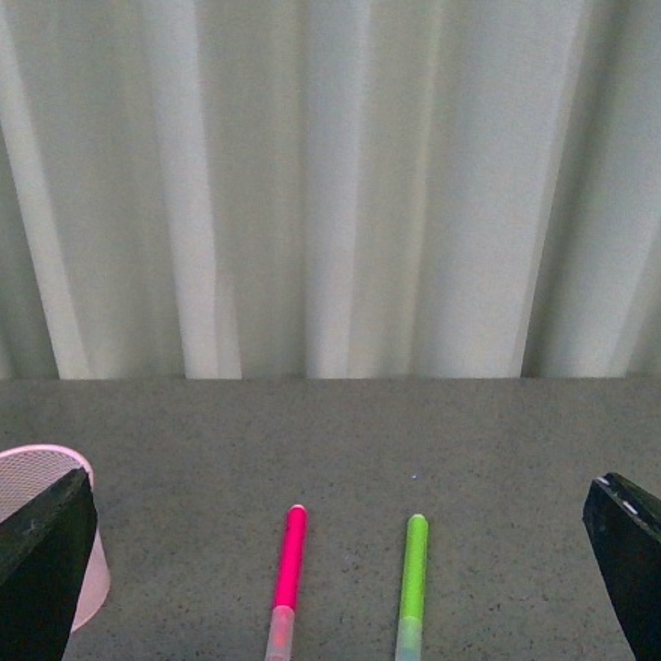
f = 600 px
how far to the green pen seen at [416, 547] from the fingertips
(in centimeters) 37.3
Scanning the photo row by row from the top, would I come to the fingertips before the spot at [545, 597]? yes
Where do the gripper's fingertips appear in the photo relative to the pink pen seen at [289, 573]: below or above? above
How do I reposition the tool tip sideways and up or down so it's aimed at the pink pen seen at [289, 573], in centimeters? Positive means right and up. [-0.3, -27.5]
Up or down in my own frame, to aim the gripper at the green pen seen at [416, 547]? down
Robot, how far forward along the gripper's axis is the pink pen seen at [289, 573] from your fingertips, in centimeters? 21.3
